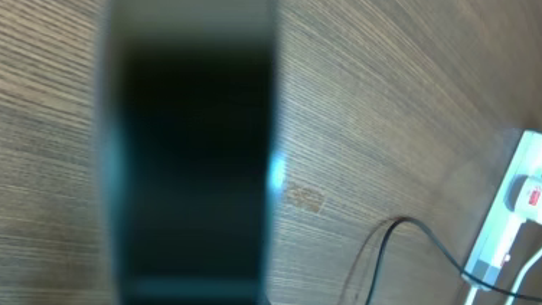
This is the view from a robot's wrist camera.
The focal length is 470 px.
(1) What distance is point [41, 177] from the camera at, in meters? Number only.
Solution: 0.209
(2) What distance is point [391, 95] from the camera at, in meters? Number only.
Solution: 0.395
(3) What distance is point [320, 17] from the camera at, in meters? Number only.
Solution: 0.309
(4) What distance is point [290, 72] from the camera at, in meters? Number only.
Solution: 0.305
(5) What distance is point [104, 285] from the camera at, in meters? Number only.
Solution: 0.254
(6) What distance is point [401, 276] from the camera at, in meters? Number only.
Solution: 0.507
